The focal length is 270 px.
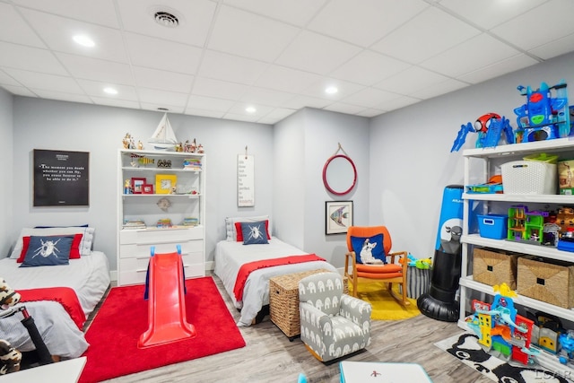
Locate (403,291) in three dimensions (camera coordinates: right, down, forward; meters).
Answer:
(1.48, 1.27, 3.45)

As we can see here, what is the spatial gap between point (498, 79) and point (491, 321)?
2.58 m

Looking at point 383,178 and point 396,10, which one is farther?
point 383,178

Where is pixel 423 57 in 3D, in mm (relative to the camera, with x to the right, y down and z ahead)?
(1326, -1295, 2625)

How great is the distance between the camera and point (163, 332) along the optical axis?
8.90 ft

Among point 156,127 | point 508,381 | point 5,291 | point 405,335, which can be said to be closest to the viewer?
point 5,291

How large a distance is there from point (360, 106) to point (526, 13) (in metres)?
2.32

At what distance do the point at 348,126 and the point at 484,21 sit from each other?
105 inches

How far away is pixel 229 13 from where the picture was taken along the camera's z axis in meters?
1.96

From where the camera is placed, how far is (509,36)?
223 centimetres

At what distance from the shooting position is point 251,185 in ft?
17.1

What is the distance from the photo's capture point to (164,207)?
181 inches

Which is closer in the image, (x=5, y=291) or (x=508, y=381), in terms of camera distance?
(x=5, y=291)

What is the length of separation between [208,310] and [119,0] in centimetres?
313

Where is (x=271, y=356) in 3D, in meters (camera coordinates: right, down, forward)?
(-0.14, 1.49, 2.45)

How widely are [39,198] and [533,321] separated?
609cm

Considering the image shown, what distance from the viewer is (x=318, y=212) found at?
173 inches

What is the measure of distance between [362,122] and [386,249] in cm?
227

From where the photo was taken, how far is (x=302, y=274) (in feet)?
10.1

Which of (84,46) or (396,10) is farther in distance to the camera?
(84,46)

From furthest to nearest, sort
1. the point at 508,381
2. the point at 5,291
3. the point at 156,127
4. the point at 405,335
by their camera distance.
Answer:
1. the point at 156,127
2. the point at 405,335
3. the point at 508,381
4. the point at 5,291

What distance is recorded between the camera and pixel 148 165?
176 inches

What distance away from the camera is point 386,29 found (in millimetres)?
2158
